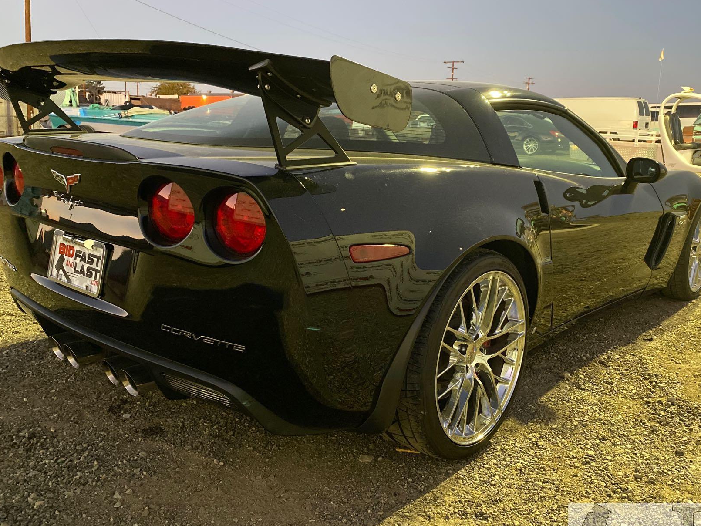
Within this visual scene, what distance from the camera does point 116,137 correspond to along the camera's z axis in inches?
93.9

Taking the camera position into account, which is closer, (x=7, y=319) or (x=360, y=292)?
(x=360, y=292)

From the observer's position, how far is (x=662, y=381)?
2981 mm

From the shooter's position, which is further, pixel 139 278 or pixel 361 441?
pixel 361 441

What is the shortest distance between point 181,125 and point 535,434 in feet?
6.25

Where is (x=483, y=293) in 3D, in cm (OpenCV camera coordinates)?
(47, 11, 225)

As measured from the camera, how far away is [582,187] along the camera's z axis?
2.84 metres

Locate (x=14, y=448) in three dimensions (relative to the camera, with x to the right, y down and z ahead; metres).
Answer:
(-1.16, 0.64, 2.23)

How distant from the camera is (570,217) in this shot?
2678 millimetres

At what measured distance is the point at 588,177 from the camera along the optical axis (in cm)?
297

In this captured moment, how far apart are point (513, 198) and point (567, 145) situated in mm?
1000

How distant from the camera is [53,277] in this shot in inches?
82.5

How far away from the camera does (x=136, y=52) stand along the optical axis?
1804 mm

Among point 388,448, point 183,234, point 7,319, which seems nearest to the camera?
point 183,234

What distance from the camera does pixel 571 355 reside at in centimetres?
329

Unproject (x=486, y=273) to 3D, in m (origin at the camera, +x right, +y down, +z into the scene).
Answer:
(0.47, 0.03, 2.18)

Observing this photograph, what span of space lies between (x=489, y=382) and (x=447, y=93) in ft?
3.82

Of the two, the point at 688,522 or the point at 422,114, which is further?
the point at 422,114

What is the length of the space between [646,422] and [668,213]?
149cm

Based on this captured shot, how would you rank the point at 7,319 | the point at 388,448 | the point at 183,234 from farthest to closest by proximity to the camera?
1. the point at 7,319
2. the point at 388,448
3. the point at 183,234

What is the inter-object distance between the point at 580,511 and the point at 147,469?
1415mm

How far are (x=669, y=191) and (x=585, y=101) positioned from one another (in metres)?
17.7

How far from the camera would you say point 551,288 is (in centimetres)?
262
